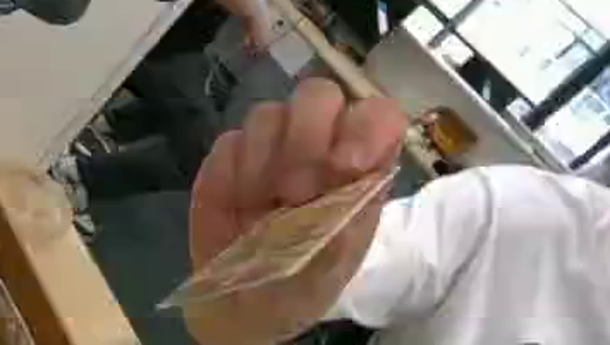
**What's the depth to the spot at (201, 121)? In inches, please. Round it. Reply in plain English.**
Seen from the camera, the spot at (201, 121) lies at a depth of 76 in.

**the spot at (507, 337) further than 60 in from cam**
No.

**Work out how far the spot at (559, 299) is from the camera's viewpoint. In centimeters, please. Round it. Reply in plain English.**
Looking through the camera, the spot at (559, 299) is about 66 cm away.

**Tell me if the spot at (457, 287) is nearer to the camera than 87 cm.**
Yes.

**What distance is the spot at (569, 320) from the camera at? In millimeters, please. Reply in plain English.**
Measured from the camera, the spot at (569, 320) is 651 mm away.

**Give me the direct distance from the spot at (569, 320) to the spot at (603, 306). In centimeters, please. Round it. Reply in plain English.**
The straight-line distance between the spot at (569, 320) and the spot at (603, 306) is 3 cm.

